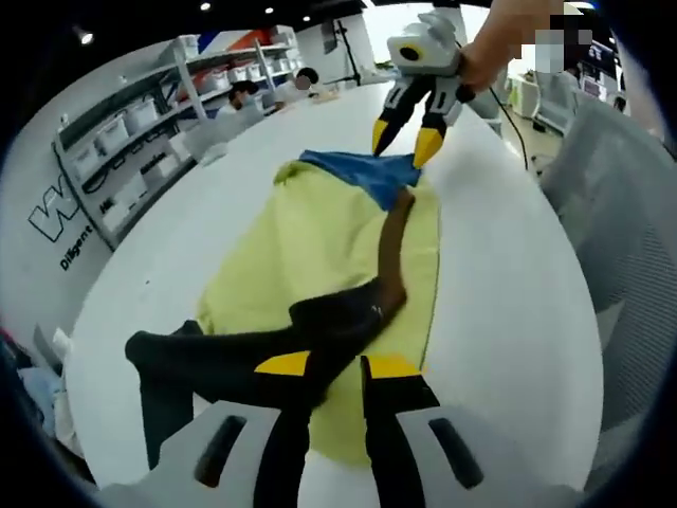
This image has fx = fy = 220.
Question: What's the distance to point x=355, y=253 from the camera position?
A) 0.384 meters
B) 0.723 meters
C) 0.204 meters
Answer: C)

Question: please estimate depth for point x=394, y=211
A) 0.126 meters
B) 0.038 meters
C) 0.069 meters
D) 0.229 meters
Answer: D)

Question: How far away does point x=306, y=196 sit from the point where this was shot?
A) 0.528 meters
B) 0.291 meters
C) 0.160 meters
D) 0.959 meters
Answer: B)

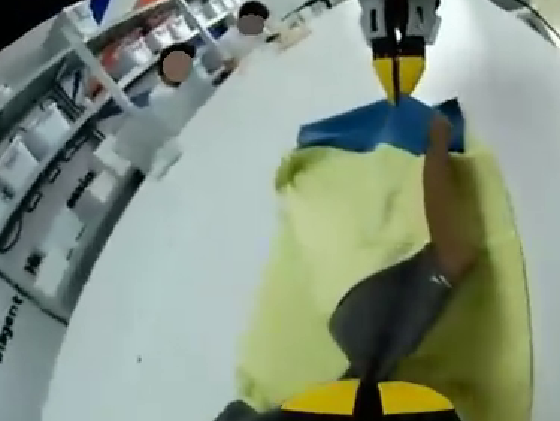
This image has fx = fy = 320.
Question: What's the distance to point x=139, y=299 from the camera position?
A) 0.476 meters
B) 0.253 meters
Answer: A)

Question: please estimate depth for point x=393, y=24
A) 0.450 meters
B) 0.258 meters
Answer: B)

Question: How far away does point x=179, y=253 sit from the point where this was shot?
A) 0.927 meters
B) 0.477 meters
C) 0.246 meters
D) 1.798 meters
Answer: B)

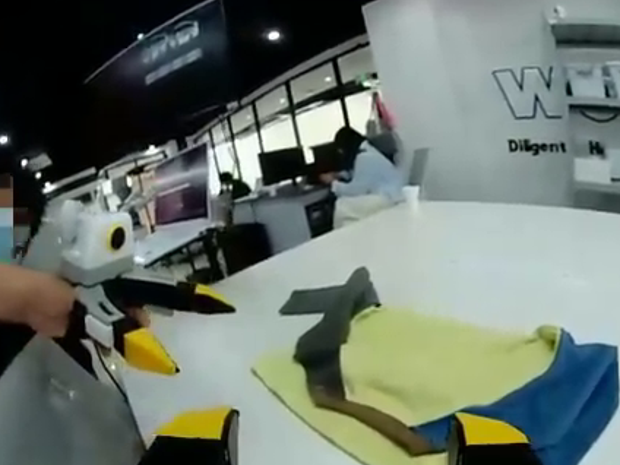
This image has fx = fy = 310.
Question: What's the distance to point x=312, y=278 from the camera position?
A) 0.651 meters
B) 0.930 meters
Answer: A)

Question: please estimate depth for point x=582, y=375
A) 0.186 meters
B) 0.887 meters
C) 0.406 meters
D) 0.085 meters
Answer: A)

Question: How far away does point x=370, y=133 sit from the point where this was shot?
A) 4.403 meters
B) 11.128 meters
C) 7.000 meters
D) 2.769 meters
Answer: D)

